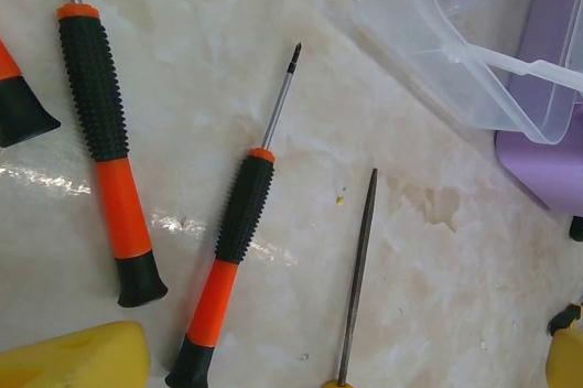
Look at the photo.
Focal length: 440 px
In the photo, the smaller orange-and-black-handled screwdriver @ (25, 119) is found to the left of the gripper.
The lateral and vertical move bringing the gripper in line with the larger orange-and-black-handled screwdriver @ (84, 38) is 7.8 centimeters left and 5.7 centimeters up.
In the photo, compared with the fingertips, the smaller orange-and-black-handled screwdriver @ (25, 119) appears higher.
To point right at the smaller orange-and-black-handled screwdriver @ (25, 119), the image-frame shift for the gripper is up.
